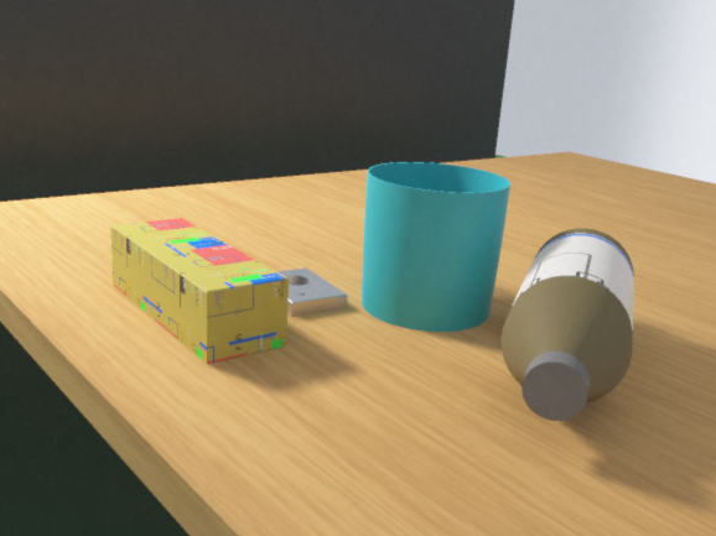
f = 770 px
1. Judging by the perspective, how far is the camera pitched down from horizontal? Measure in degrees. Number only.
18
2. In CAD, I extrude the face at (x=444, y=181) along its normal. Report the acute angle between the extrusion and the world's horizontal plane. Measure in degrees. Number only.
0
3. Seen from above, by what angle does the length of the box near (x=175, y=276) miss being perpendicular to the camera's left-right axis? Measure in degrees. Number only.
38
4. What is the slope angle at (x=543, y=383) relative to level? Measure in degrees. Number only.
90
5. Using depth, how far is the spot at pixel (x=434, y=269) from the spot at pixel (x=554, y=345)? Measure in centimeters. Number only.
12.9
